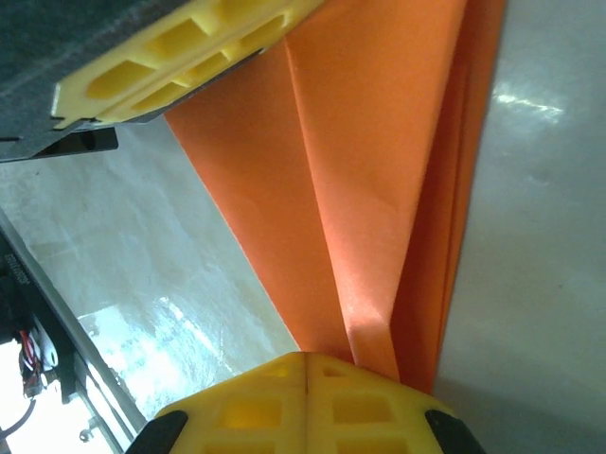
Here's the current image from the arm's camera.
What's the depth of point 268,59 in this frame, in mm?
84

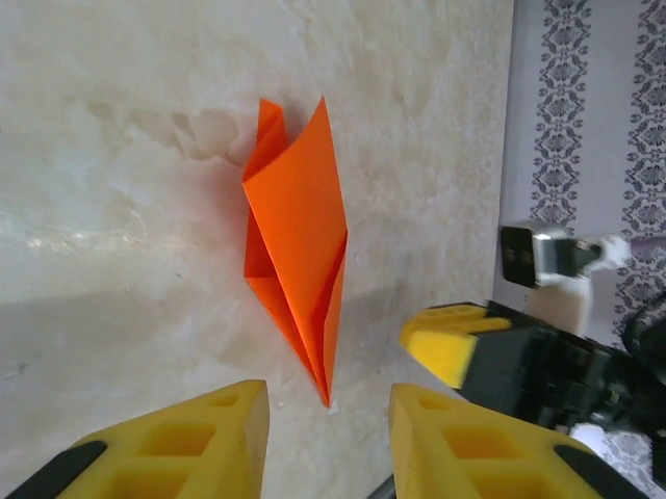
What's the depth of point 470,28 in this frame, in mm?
507

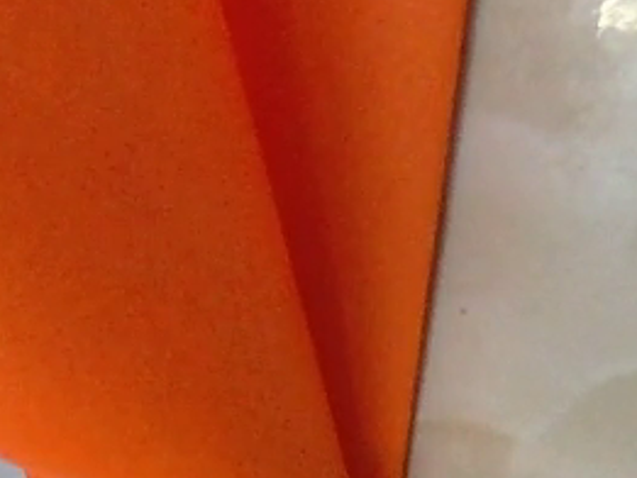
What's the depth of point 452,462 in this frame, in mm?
71

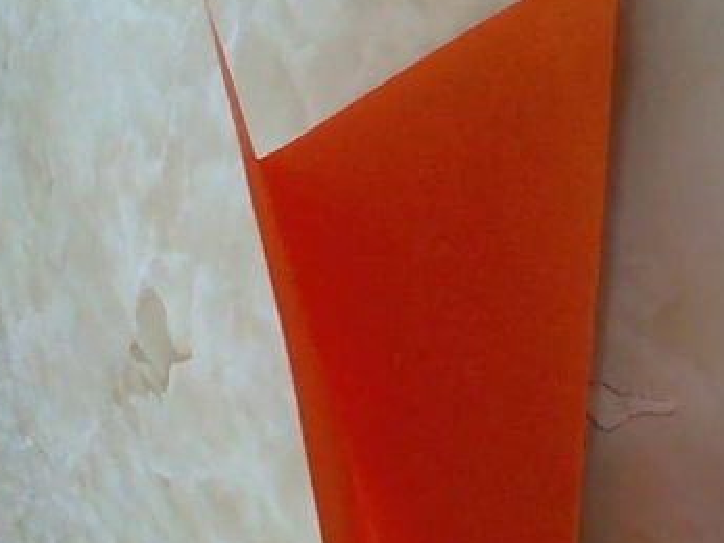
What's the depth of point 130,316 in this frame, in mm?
254

